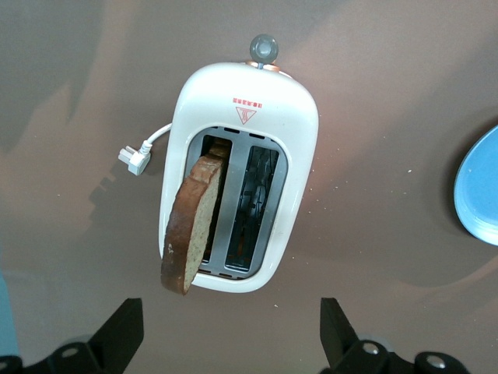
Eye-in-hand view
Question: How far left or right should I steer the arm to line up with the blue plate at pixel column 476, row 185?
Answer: right: 32.6 cm

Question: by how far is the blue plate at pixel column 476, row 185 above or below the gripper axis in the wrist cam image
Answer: up: 4.7 cm

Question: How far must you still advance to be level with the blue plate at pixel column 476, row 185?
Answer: approx. 26.2 cm

